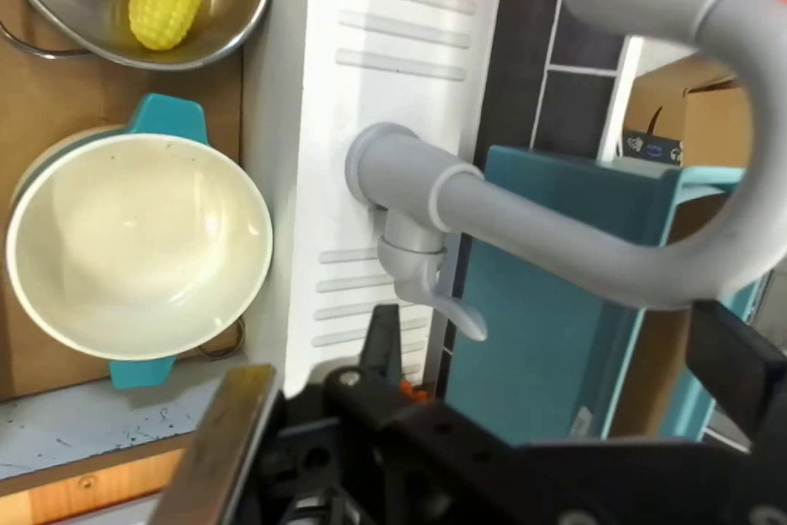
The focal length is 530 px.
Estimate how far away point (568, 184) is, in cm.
24.0
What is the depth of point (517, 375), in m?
0.29
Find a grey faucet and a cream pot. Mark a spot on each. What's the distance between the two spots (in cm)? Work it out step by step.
Grey faucet: pixel (563, 227), depth ≈ 20.3 cm
Cream pot: pixel (141, 249), depth ≈ 31.8 cm
Difference across the image ≈ 22.9 cm
Depth difference = 31.8 − 20.3 = 11.5 cm
Distance = √(difference across the image² + depth difference²) = √(22.9² + 11.5²) = 25.6 cm
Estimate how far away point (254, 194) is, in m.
0.30
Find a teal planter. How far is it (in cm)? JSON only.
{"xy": [519, 365], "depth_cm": 28.9}
